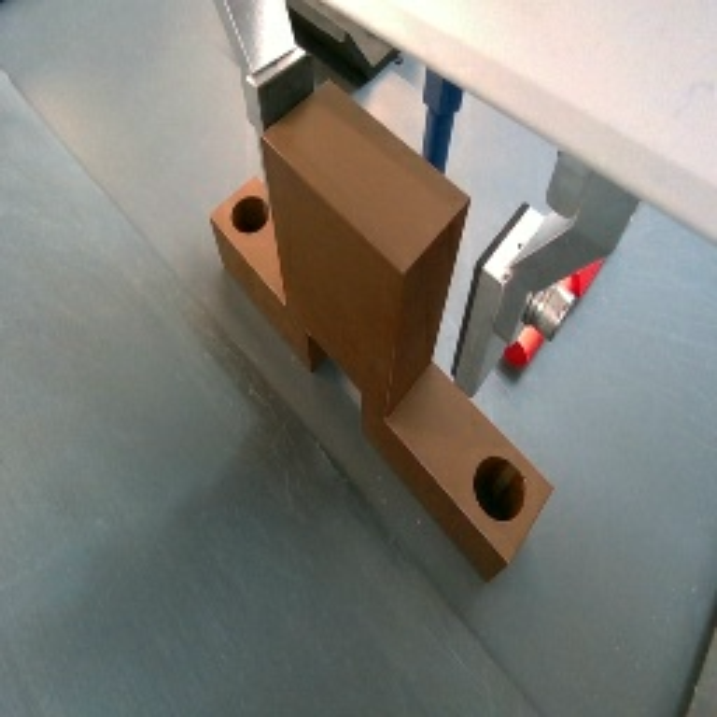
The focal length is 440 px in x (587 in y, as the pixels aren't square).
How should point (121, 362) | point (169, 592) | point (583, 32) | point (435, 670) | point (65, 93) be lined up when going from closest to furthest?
point (583, 32) → point (169, 592) → point (435, 670) → point (121, 362) → point (65, 93)

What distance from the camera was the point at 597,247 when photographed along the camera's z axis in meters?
0.088

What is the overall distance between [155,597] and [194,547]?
0.057ft

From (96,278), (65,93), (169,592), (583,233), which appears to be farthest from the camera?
(65,93)

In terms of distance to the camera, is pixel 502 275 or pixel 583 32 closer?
pixel 583 32

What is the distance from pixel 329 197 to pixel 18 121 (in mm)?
239

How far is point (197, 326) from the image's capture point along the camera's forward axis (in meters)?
0.208

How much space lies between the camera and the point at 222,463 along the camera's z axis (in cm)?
15.6

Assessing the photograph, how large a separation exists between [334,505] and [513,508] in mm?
71

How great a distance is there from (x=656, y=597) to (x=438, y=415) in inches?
4.21

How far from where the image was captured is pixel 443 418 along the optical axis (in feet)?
0.580

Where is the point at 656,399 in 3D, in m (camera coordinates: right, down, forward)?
(0.150, 0.015, 0.212)

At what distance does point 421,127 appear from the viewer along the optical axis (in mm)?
287

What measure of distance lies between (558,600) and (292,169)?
0.163 metres

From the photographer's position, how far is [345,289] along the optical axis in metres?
0.143

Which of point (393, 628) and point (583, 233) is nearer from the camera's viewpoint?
point (583, 233)

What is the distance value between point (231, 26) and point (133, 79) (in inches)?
8.93

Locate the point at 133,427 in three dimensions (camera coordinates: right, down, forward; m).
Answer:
(-0.073, 0.017, 0.146)

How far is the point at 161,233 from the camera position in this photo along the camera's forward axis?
0.835ft

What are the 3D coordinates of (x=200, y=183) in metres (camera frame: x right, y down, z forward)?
(-0.093, -0.081, 0.269)

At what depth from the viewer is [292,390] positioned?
0.215 metres

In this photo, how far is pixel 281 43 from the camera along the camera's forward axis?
0.138 metres

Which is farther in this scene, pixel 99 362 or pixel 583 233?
pixel 99 362
